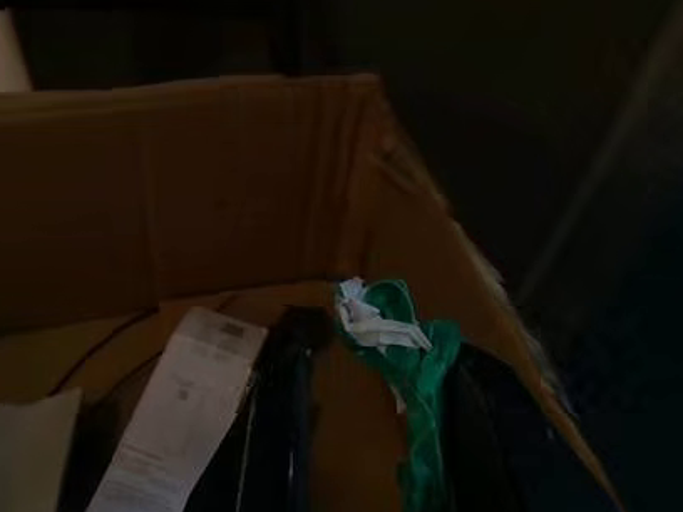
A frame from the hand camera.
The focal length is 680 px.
Check whether the distance from the camera to the point at (596,208) exceeds 200 millimeters.
Yes.

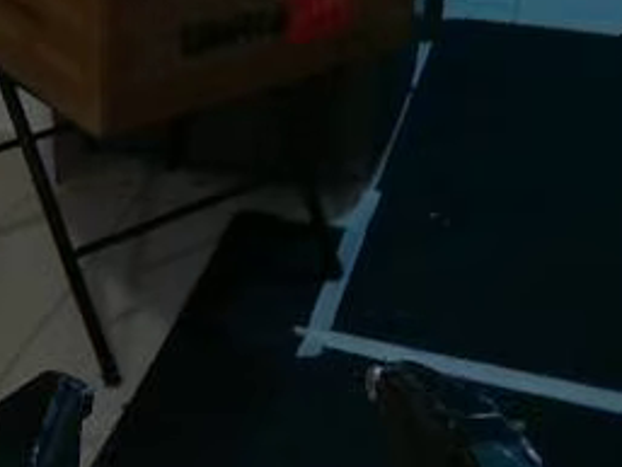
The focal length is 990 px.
Check whether the distance from the camera to the point at (146,119) exceeds 500 millimeters.
Yes.

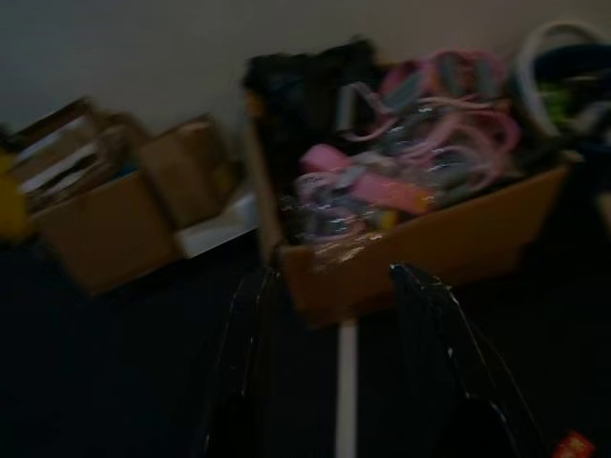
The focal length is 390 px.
Check whether the distance from the camera to the point at (415,86) exceeds 1000 millimeters.
No.

